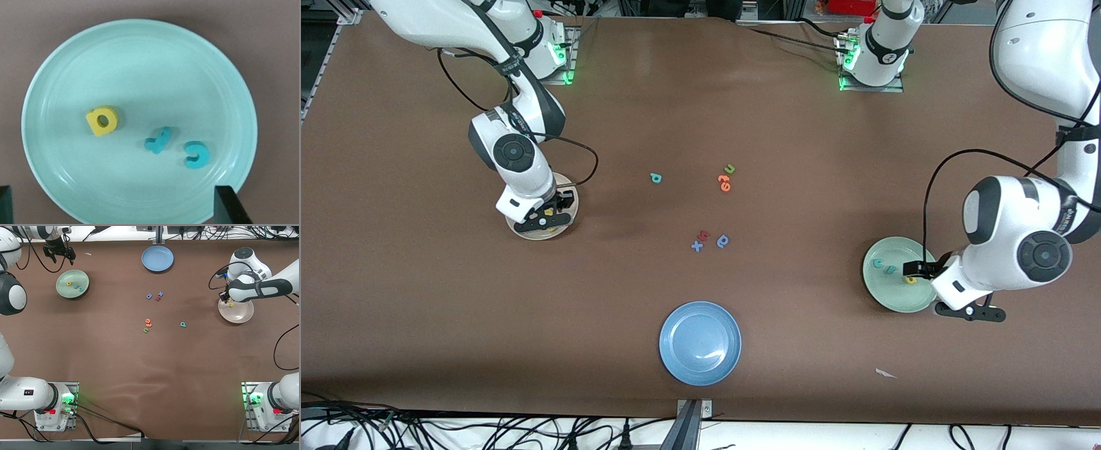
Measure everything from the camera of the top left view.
- jaw tips to the green plate near column 63, row 78 forward along the gripper's axis: 13 centimeters
- horizontal and vertical TCP correction for the green plate near column 63, row 78: 5 centimeters to the left, then 4 centimeters up
